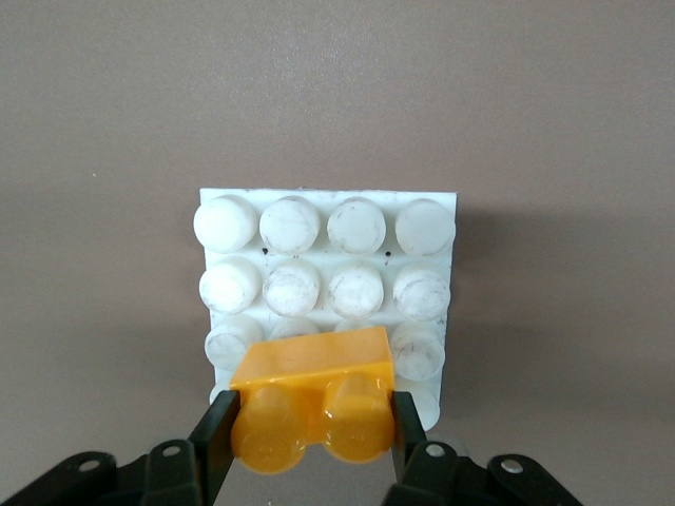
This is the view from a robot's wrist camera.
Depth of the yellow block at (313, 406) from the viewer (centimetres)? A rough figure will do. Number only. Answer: 16
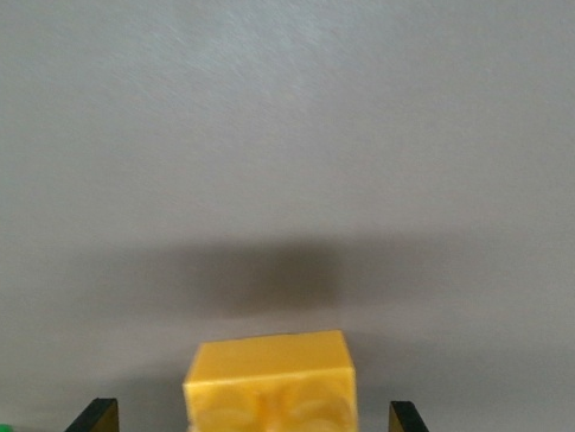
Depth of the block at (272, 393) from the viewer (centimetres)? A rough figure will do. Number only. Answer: 16
